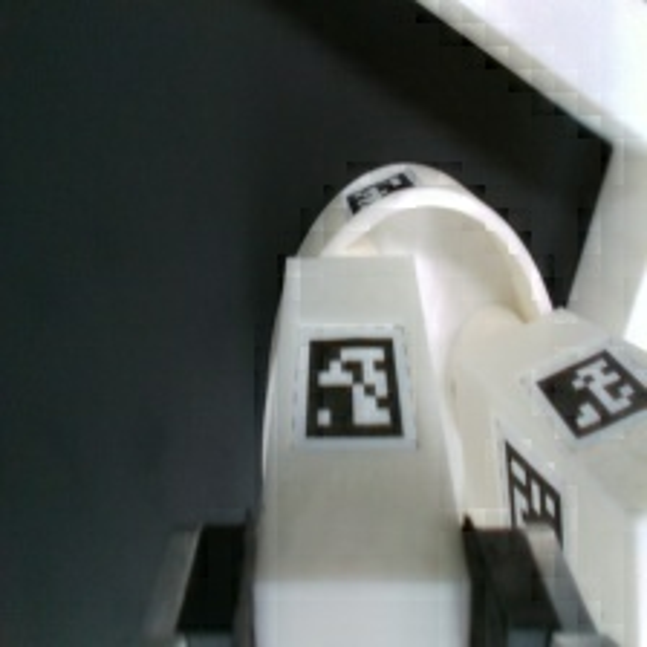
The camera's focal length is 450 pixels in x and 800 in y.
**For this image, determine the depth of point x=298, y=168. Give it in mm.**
165 mm

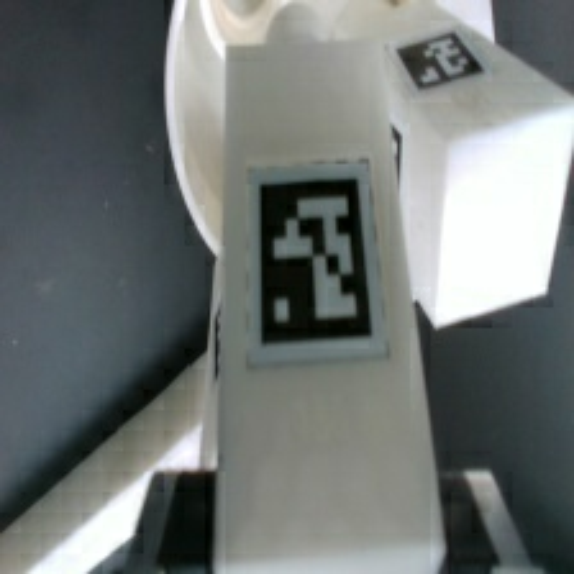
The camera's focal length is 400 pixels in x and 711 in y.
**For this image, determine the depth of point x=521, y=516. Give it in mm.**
352 mm

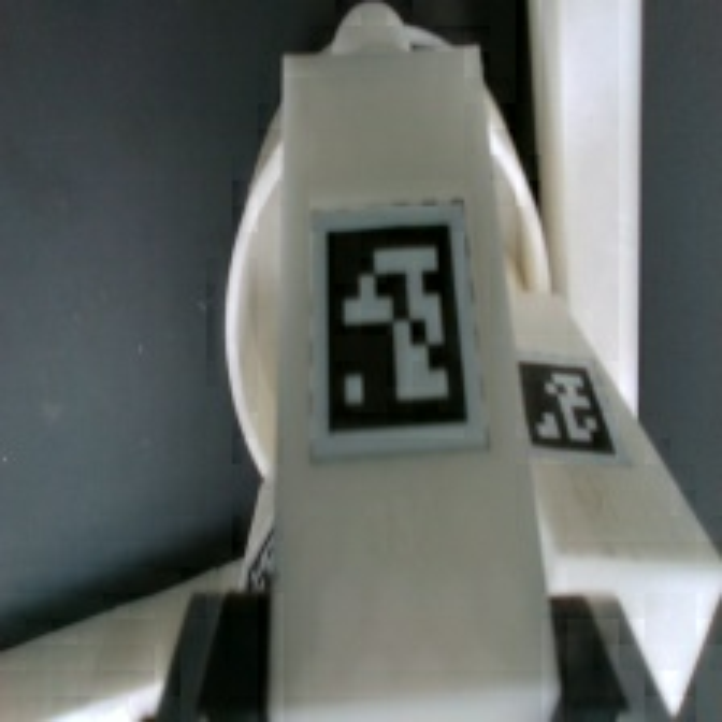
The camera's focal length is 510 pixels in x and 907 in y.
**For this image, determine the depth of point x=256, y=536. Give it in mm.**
168 mm

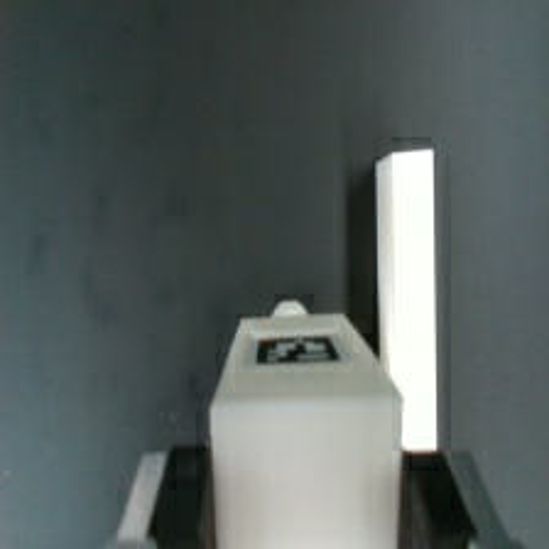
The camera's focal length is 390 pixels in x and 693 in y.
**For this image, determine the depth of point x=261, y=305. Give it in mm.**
226 mm

